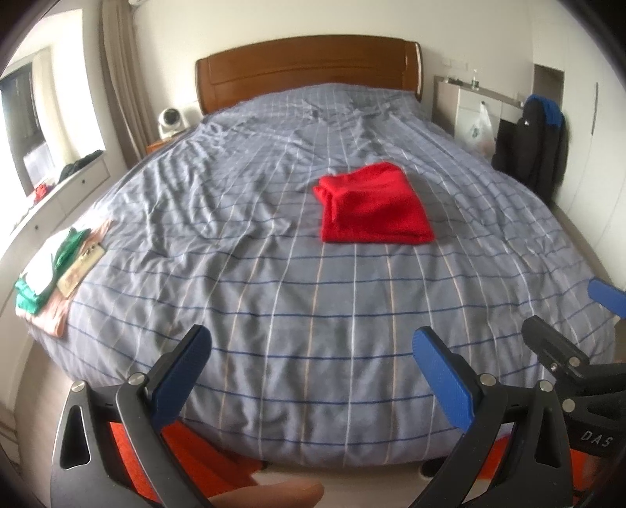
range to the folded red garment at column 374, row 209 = 35.8 cm
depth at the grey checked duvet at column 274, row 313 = 28.7 cm
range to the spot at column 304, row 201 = 46.8 cm
